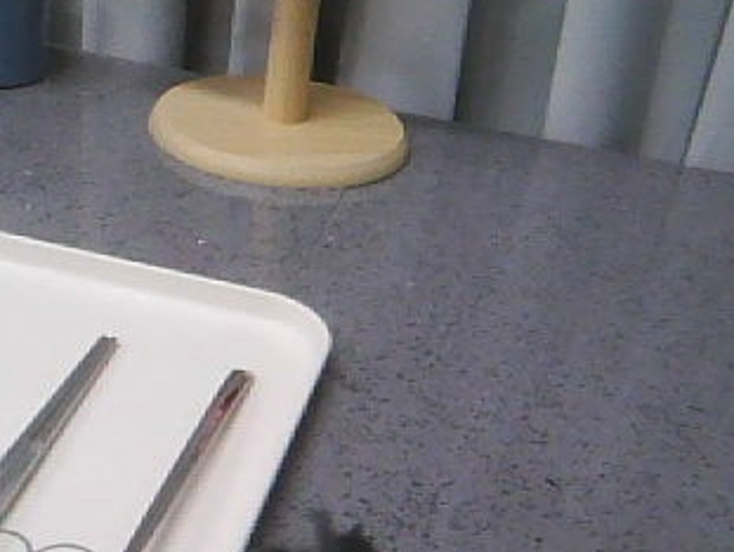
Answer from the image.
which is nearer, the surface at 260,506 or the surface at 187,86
The surface at 260,506

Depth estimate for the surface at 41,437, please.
About 39.2 cm

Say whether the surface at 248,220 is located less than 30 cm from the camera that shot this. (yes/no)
No

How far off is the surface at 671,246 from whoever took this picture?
About 61.5 cm

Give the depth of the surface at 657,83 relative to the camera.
About 72.3 cm

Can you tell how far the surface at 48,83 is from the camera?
About 69.7 cm

